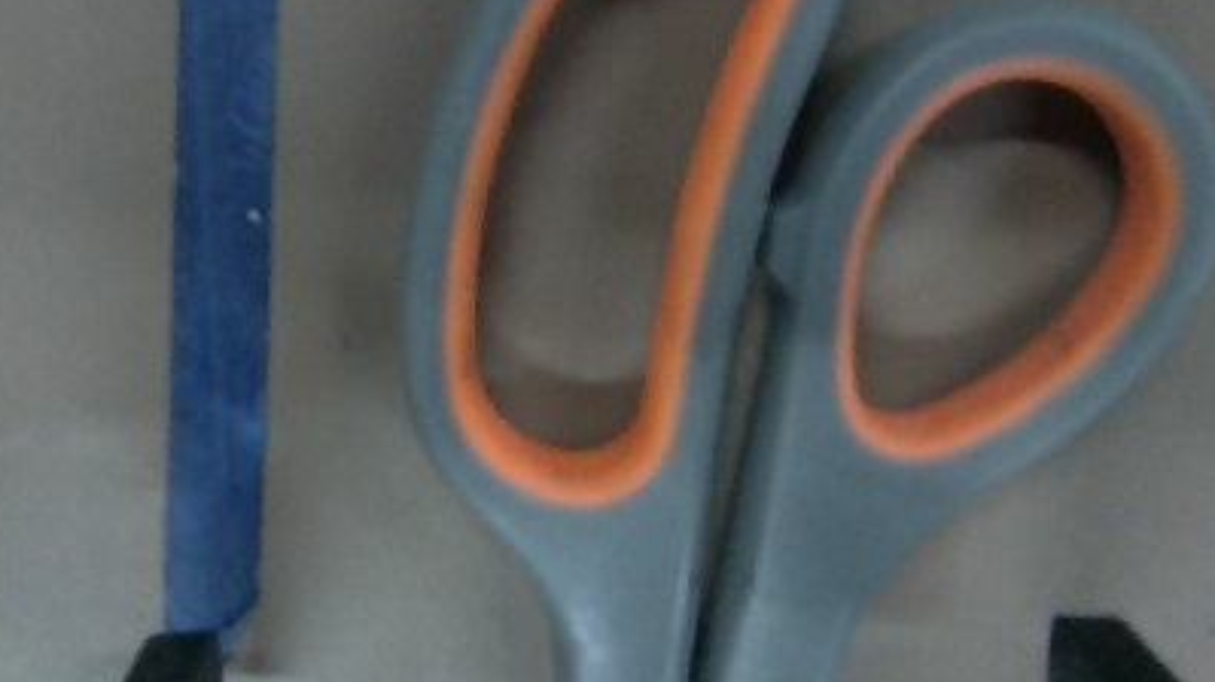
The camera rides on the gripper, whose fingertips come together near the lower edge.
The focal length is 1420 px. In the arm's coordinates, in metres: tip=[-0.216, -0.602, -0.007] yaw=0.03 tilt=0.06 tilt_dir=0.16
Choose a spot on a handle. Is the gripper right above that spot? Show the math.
Handle: at (851, 482)
Going straight down, the gripper lands at: (624, 665)
Error right in the picture ≈ 0.022 m
Error up in the picture ≈ 0.025 m
Picture right, in the arm's axes = (cos(yaw), sin(yaw)) = (cos(0.03), sin(0.03)) = (1.000, 0.030)
Picture up, in the arm's axes = (-sin(yaw), cos(yaw)) = (-0.030, 1.000)
Move = error right × picture right + error up × picture up = 0.022 × (1.000, 0.030) + 0.025 × (-0.030, 1.000) = (0.021, 0.026) m
Target = tip + move = (-0.216, -0.602) + (0.021, 0.026) = (-0.195, -0.576) m
Distance to move = √(0.021² + 0.026²) = 0.033 m
Lined up (within 0.02 m)? 0.033 ≥ 0.02, so no
